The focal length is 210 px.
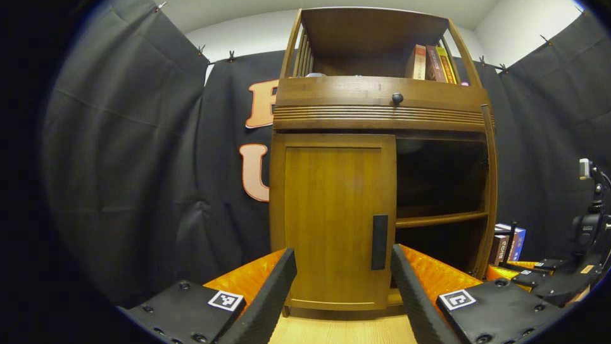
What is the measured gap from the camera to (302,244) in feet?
1.433

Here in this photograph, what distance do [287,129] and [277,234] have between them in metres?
0.270

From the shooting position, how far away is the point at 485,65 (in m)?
0.775

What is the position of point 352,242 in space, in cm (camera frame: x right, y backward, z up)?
(9.8, -41.8, -18.1)

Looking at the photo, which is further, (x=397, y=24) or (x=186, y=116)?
(x=186, y=116)

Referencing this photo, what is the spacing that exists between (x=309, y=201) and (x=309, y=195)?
1.4cm

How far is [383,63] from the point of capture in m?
0.791

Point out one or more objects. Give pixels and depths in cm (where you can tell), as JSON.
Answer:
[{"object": "stand", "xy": [592, 211]}, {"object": "bare shelves", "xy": [440, 219], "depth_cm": 39.0}, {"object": "wooden shoe cabinet", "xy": [381, 109], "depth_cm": 41.2}, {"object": "dark vertical handle", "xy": [379, 241], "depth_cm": 37.8}]

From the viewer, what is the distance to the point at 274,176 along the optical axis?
0.449m

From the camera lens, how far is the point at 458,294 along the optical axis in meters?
0.057

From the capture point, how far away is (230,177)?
107.5 cm

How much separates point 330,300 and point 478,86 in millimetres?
786

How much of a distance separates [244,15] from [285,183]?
116.02 inches

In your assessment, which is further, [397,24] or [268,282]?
[397,24]

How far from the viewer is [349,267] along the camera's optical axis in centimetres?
41.7

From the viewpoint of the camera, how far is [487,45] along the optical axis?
92.9cm

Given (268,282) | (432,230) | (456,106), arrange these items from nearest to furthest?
(268,282), (456,106), (432,230)

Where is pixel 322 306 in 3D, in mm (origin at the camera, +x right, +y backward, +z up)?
(23, -428, -409)
